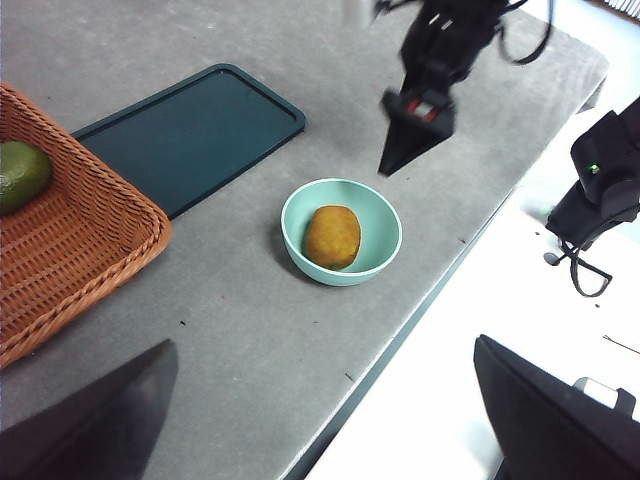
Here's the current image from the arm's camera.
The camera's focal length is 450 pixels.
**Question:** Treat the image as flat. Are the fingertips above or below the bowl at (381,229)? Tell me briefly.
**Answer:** The fingertips appear below the bowl at (381,229) in the image.

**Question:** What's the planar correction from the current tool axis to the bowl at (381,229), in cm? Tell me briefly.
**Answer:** It's 5.5 cm to the right and 8.5 cm down.

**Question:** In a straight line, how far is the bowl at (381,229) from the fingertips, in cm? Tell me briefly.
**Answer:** I'd put it at 35.9 cm.

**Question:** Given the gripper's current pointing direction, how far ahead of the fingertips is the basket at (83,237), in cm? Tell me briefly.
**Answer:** 30.4 cm from the fingertips.

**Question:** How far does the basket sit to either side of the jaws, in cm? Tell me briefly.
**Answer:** Looks like 23.4 cm to the left.

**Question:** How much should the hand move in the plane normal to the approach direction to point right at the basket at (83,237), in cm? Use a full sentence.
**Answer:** It's 23.4 cm to the left and 7.8 cm down in the gripper's frame.

